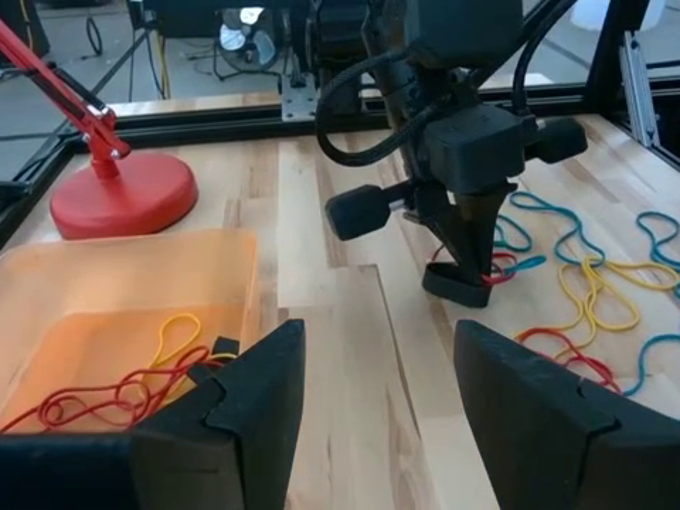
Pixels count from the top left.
Given the surface at <163, 140> and the surface at <663, 386>, return the one closer to the camera. The surface at <663, 386> is in front.
Could you estimate how far the surface at <626, 230> is from the camera? I need it in mm. Maybe 430 mm.
i need the depth for the surface at <157, 366>
I need it in mm. Around 322 mm.
Depth estimate for the surface at <143, 220>, please. I need it in mm. 443 mm, roughly.
Note to self: check how much farther the surface at <585, 40> is from the camera than the surface at <534, 135>. I need it in mm. Around 3221 mm, I think.
